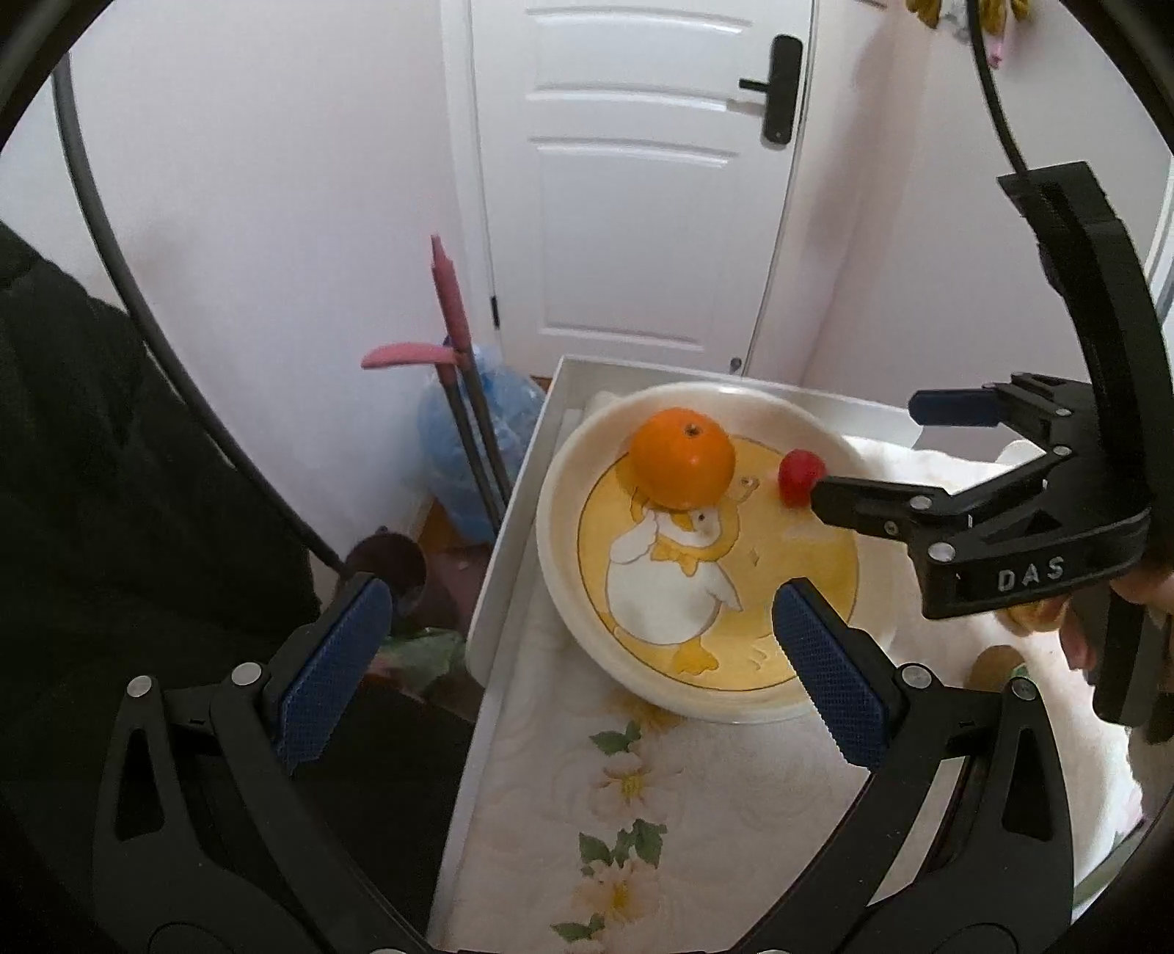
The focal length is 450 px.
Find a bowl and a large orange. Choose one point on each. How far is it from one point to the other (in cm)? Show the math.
Bowl: at (666, 597), depth: about 21.1 cm
Large orange: at (682, 455), depth: about 21.9 cm
Gap across the image: about 7.0 cm
Depth gap = 21.9 - 21.1 = 0.8 cm
Straight-line distance = sqrt(gap across the image^2 + depth gap^2) = sqrt(7.0^2 + 0.8^2) = 7.0 cm
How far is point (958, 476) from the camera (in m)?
0.26
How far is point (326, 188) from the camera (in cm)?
53.5
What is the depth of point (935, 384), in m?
0.58
